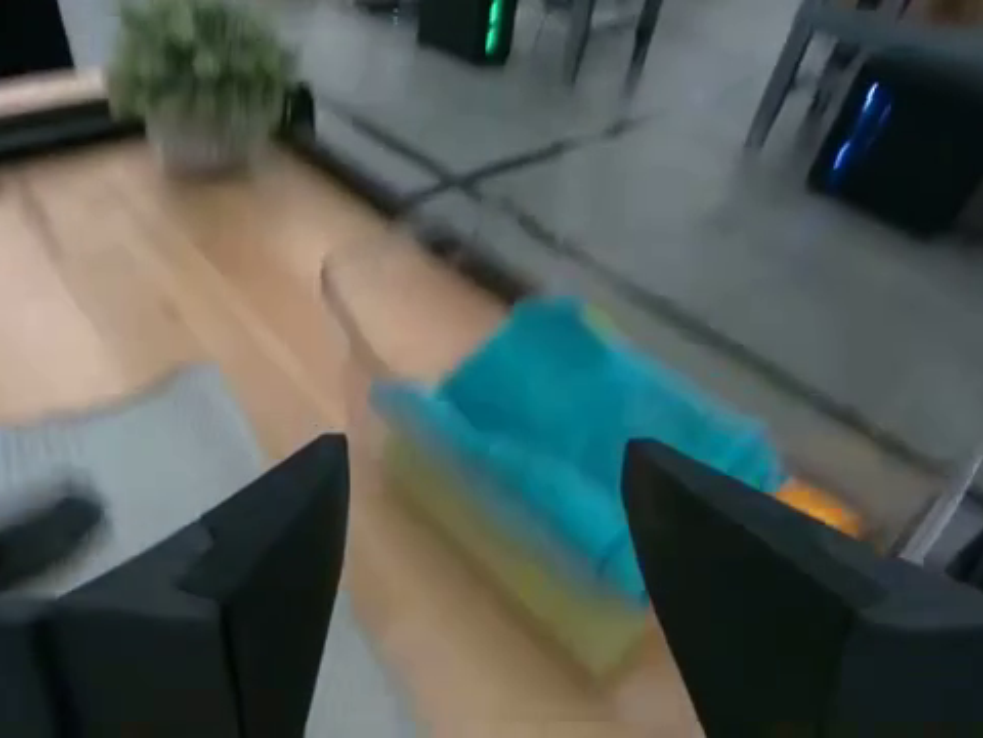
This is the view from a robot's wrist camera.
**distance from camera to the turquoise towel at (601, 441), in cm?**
30.6

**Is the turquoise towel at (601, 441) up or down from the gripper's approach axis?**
down

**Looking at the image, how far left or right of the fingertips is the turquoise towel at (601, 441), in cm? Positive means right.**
+7.4

